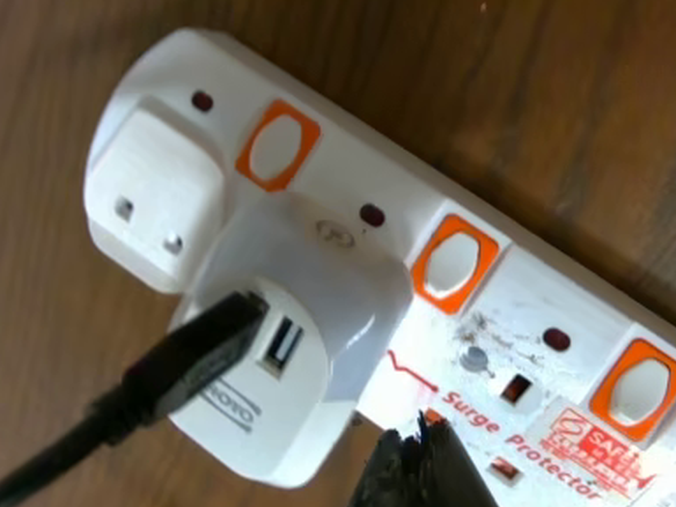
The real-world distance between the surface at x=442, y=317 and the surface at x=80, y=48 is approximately 14.7cm.
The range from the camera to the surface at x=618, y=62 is 13.1cm.
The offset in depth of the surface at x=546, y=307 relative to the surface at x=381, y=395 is -2.7cm.
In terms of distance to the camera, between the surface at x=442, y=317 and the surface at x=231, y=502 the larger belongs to the surface at x=231, y=502.
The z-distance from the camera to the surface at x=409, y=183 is 14.2cm.
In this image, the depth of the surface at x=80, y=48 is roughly 19.6cm.
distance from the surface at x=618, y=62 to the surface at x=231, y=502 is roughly 20.5cm
